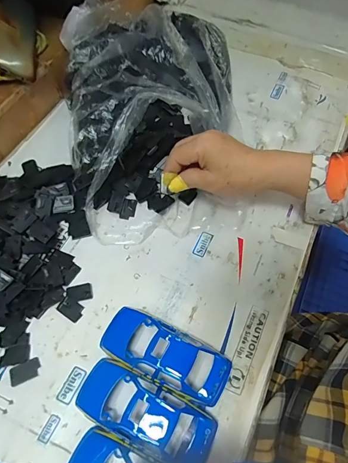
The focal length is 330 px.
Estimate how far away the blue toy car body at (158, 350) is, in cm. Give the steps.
Opposite edges: (110, 323), (224, 388)
Actual size ≈ 13.0 cm
Size in pixels = √((224 − 110)² + (388 − 323)²) = 131 px
Distance = focal length × actual size ÷ size in pixels = 330 × 13.0 ÷ 131 = 32.7 cm
